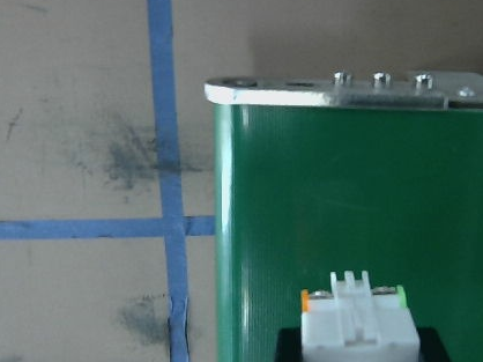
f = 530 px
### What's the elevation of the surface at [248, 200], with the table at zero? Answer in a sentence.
The surface at [248, 200] is 7.1 centimeters above the table.

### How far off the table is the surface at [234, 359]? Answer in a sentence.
Measured up from the table, the surface at [234, 359] is at 7.1 centimeters.

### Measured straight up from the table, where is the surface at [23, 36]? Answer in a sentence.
The surface at [23, 36] is 0.0 centimeters above the table.

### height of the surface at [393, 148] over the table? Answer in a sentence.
Measured up from the table, the surface at [393, 148] is at 7.2 centimeters.

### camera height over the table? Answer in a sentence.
The lens's height over the table is 24.9 centimeters.

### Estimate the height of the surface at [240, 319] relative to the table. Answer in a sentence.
The surface at [240, 319] is 7.1 centimeters above the table.

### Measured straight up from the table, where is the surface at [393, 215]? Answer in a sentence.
Measured up from the table, the surface at [393, 215] is at 7.1 centimeters.

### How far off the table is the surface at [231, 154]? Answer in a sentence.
The surface at [231, 154] is 7.2 centimeters above the table.

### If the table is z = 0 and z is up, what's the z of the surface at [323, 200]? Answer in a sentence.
Measured up from the table, the surface at [323, 200] is at 7.1 centimeters.

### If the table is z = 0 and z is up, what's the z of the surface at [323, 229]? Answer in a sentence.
Measured up from the table, the surface at [323, 229] is at 7.1 centimeters.

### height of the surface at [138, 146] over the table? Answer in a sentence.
The surface at [138, 146] is 0.0 centimeters above the table.

